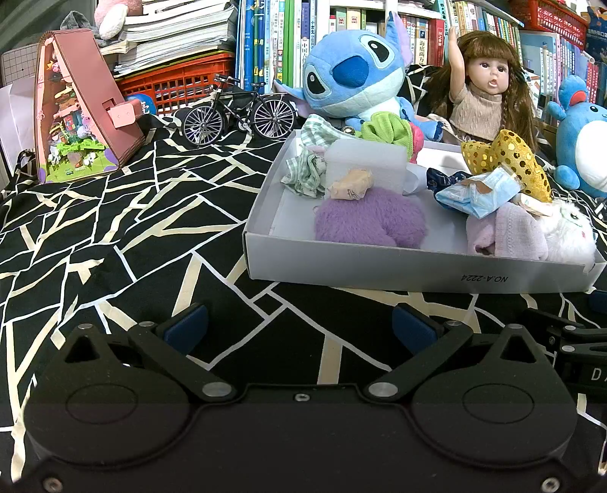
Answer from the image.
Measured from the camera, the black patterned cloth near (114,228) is 8.7 inches away.
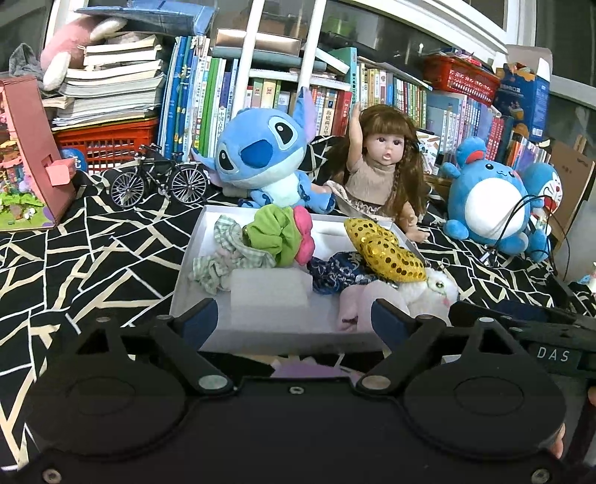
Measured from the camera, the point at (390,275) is 11.0 inches away.
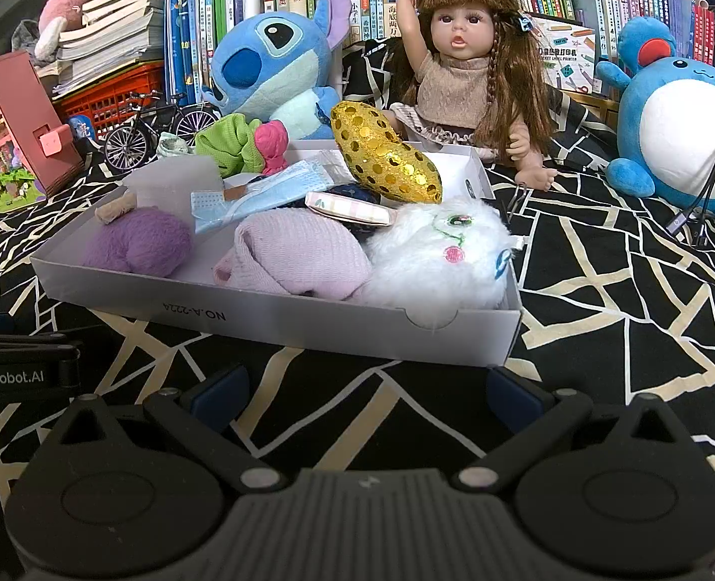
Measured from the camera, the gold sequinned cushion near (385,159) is 7.5 inches away.
